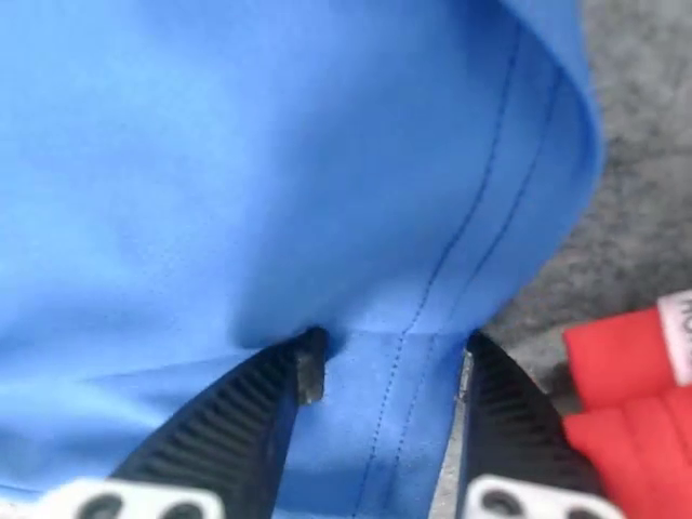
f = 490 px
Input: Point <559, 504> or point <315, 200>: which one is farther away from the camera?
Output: point <315, 200>
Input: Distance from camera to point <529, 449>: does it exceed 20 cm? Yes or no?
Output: no
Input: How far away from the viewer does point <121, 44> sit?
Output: 8.1 cm
